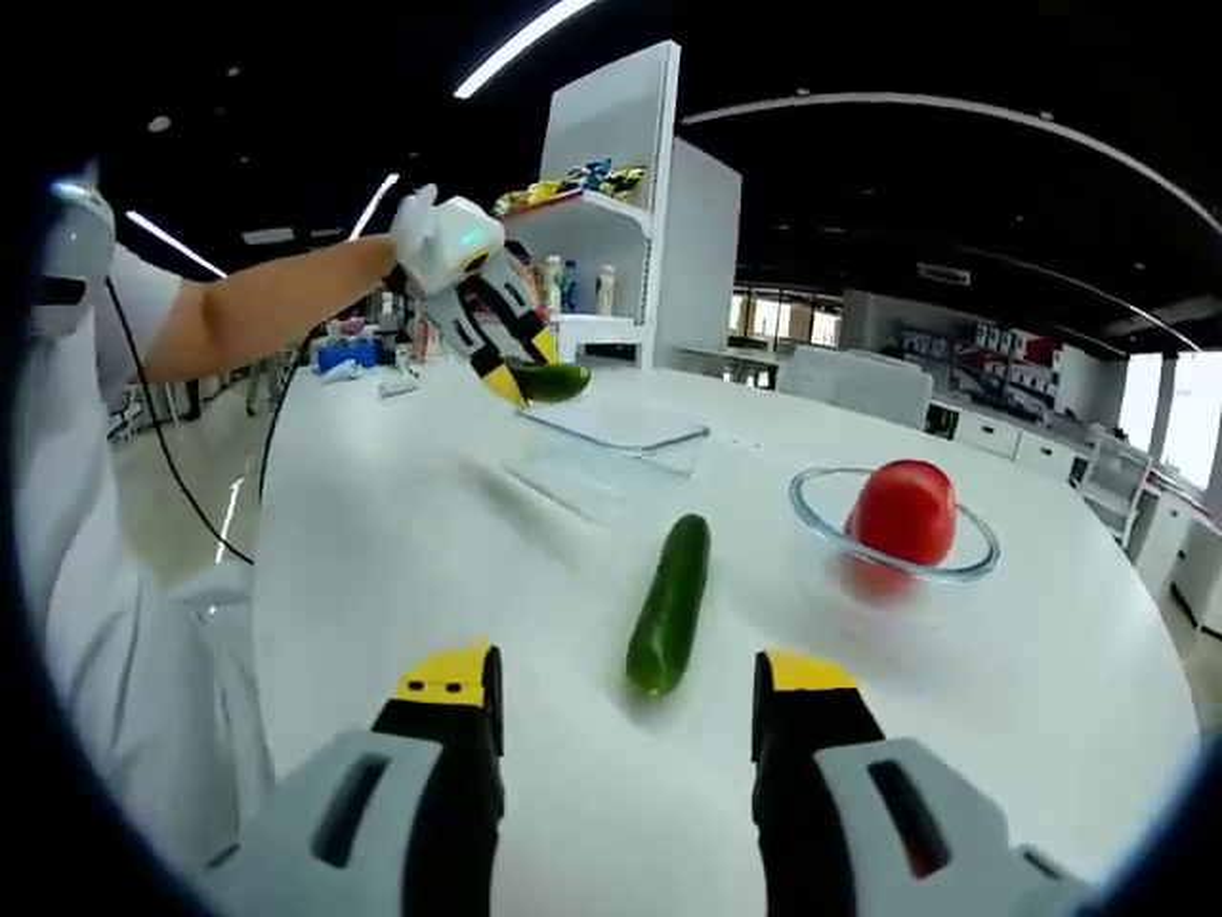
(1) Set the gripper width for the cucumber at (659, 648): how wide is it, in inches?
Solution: 1.1 in
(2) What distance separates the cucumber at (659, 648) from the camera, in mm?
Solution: 169 mm
